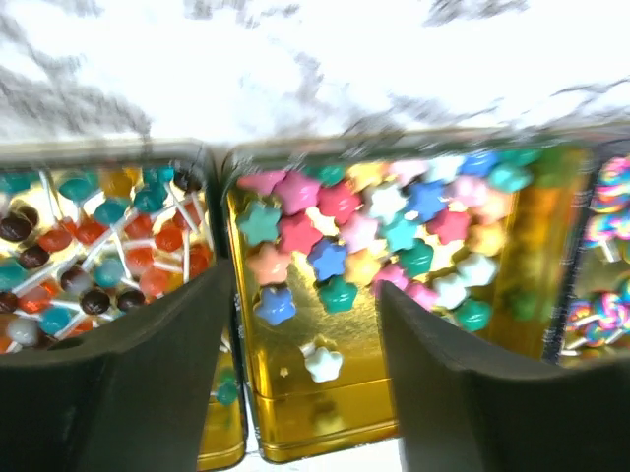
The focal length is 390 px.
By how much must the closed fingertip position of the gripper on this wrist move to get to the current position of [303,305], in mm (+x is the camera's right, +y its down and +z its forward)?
(-2, 21, 87)

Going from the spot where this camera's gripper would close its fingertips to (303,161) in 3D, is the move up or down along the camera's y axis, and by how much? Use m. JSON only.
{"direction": "up", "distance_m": 0.057}

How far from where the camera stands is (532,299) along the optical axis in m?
0.226

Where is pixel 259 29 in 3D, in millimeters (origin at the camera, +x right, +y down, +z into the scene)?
(-28, -102, 184)

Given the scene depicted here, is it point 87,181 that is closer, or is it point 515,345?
point 87,181

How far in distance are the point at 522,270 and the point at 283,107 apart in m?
0.168

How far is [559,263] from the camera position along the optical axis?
20.5 centimetres

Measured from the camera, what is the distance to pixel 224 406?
0.233 m

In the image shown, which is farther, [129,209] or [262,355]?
[262,355]

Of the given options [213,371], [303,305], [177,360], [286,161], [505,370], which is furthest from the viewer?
[303,305]

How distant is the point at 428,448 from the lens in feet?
0.279

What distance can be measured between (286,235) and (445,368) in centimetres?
14.7

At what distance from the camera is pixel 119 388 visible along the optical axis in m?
0.073

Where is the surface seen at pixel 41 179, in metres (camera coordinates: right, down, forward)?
(-0.135, -0.030, 0.186)

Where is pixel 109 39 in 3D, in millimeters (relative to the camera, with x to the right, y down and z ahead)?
(-94, -91, 173)

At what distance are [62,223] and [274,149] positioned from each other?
114mm

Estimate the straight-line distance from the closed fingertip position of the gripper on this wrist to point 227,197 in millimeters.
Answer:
69

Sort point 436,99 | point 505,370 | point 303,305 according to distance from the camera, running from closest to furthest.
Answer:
point 505,370 < point 436,99 < point 303,305

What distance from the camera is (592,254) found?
26.4cm

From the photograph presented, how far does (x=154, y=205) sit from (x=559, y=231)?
0.699 ft

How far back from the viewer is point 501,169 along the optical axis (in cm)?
21.3

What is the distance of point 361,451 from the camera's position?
312 millimetres

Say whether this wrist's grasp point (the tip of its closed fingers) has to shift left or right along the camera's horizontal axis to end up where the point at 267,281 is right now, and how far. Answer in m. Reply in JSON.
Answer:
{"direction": "left", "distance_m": 0.022}

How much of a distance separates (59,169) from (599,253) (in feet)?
1.098

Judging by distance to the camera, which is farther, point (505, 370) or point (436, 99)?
point (436, 99)

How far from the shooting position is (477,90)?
21.7cm
